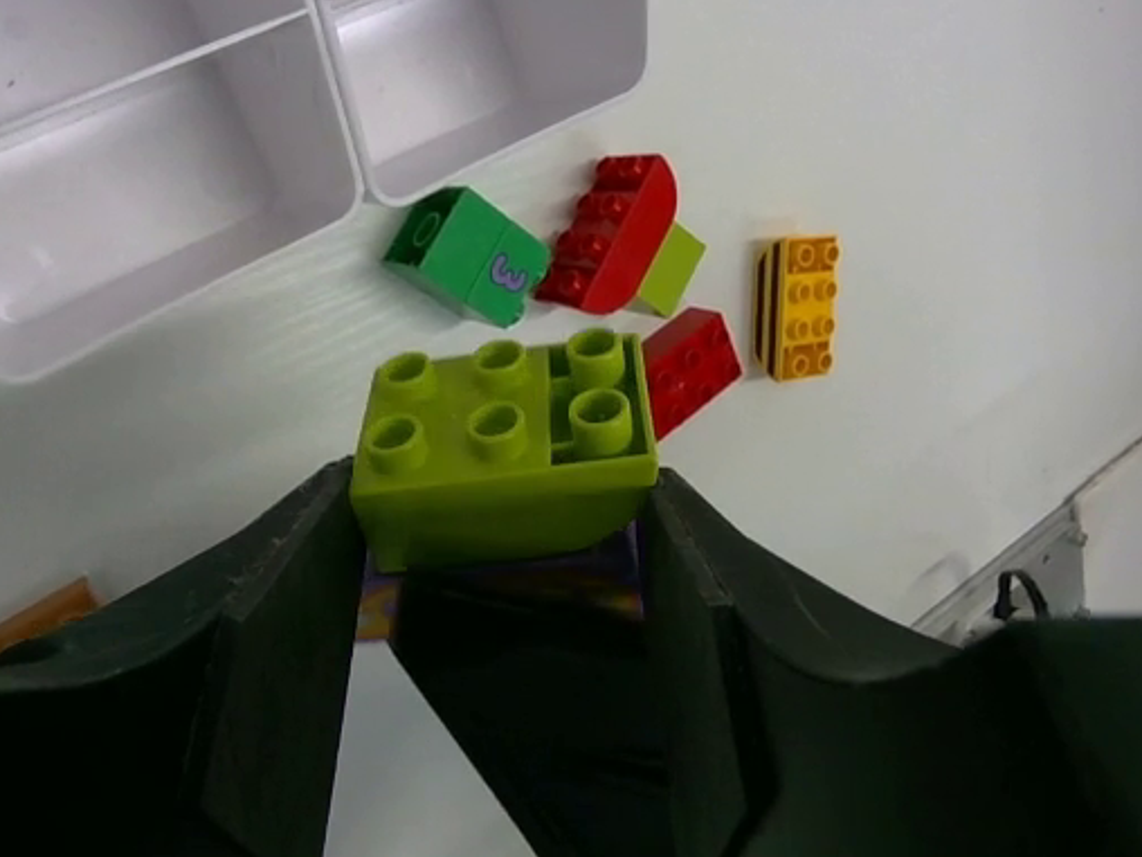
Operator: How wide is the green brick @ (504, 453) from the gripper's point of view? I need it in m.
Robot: approx. 0.046 m
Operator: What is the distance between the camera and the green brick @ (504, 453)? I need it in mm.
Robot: approx. 133 mm
